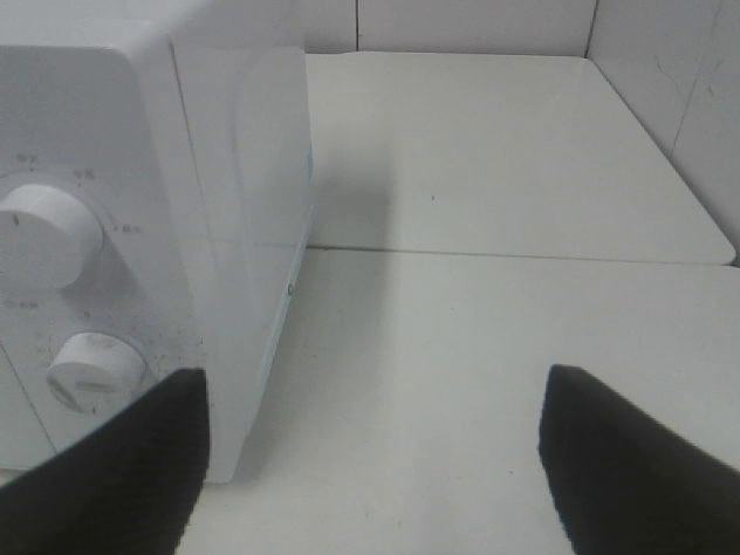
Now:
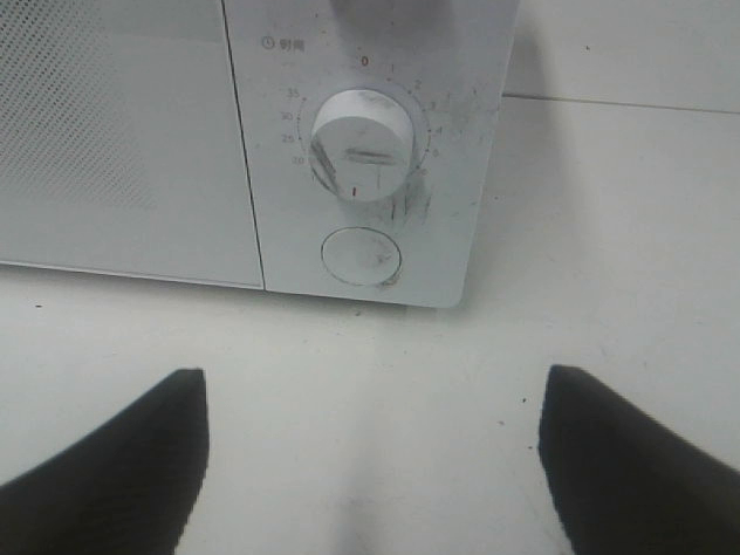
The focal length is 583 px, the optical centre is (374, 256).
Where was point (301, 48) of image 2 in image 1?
[36, 307]
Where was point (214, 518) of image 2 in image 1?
out of view
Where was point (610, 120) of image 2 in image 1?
[435, 269]
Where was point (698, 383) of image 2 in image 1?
[440, 537]
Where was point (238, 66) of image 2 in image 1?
out of view
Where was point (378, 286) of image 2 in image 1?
hidden
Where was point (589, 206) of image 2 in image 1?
[394, 360]
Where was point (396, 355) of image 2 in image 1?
hidden
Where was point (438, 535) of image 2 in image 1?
out of view
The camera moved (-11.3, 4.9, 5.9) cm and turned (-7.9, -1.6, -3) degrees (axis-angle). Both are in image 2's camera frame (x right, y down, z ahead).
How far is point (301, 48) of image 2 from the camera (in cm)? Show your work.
Match in image 1: (36, 307)
Lens distortion: small
Corrected for the turn = (36, 307) rotated by (7.9, 1.6, 3) degrees = (57, 209)
Parallax in x = 57 − 301 = -244 px
Pixels from centre = 57 − 374 = -317 px
Depth = (focal length × move right − pixels from centre × move ahead) ÷ parallax = (583 × (-11.3) − (-317) × 5.9) ÷ (-244) = (-6587.9 − (-1870.3)) ÷ (-244) = -4717.6 ÷ (-244) = 19.3 cm
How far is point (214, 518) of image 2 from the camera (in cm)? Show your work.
Match in image 1: out of view, so can't triangulate
Depth ≈ 21.9 cm
